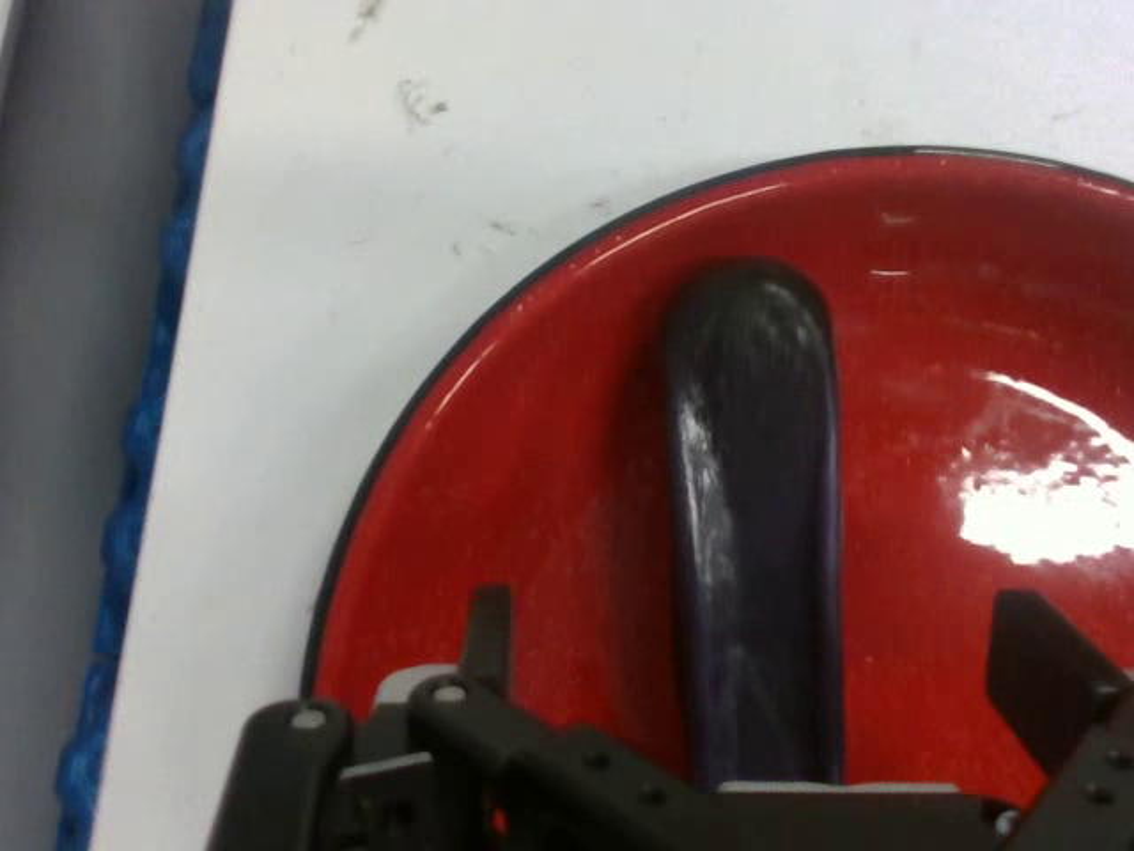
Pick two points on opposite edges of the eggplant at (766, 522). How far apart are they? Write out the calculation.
Real size ≈ 3.5 cm
Edge pixels: (676, 529), (840, 518)
Size in pixels = √((840 - 676)² + (529 - 518)²) = 164 px
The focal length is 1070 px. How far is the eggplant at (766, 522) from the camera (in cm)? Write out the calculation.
Depth = focal length · real size / size in pixels = 1070 · 3.5 / 164 = 22.8 cm
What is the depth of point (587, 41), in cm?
29.3
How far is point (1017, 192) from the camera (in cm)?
23.5
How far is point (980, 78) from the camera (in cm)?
27.8
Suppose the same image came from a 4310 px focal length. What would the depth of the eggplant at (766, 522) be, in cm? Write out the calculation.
Depth = focal length · real size / size in pixels = 4310 · 3.5 / 164 = 92.0 cm
